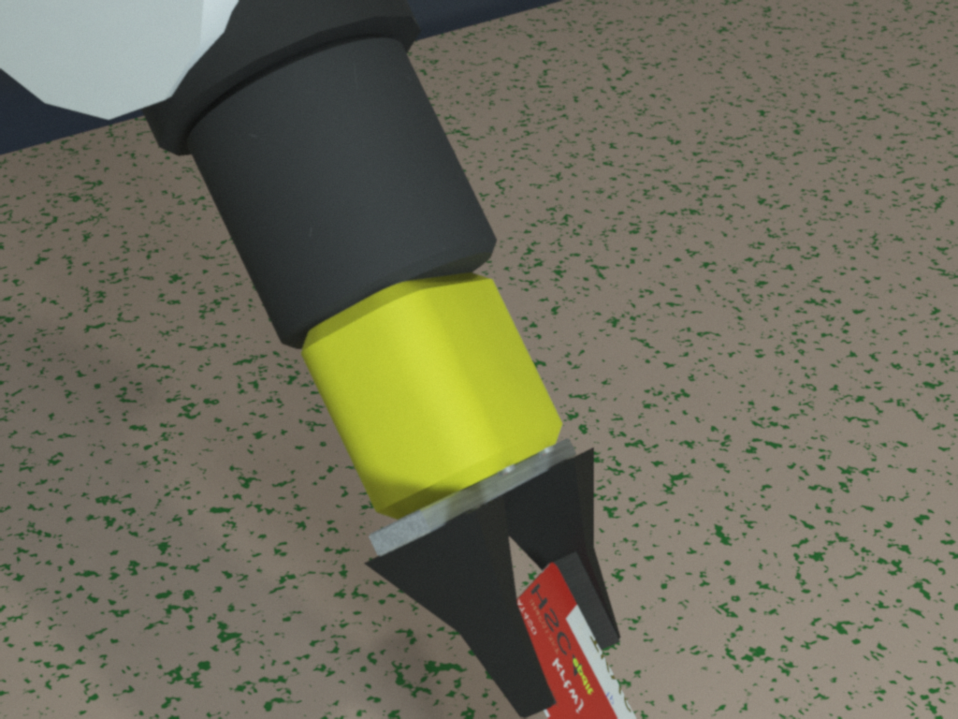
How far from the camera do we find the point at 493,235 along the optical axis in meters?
0.456

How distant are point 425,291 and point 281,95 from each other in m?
0.064

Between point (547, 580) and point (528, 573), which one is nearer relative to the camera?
point (547, 580)

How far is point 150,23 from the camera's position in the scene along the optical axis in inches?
16.83

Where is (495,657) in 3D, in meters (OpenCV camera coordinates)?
(0.004, 0.077, 0.422)

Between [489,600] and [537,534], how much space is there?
7.4cm

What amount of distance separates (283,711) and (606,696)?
0.556 ft

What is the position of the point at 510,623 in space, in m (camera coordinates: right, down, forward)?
(0.008, 0.067, 0.418)

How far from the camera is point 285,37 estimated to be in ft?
1.404

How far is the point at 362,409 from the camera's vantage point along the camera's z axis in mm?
429

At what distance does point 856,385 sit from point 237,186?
1.358 ft

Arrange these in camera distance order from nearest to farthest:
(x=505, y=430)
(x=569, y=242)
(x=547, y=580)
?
(x=505, y=430) → (x=547, y=580) → (x=569, y=242)

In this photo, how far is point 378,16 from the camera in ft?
1.444

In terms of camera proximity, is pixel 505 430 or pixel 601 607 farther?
pixel 601 607

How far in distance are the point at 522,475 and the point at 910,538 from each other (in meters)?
0.270

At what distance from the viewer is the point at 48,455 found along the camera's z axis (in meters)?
0.729

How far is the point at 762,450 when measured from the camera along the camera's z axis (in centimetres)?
72.8

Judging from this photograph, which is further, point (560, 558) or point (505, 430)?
point (560, 558)

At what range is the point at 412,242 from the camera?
432 millimetres

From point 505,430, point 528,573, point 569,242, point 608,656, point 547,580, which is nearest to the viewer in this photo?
point 505,430

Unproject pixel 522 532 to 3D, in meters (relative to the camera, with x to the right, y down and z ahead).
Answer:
(0.013, 0.052, 0.490)

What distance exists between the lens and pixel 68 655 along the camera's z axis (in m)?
0.620

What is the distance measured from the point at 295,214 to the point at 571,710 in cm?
15.2
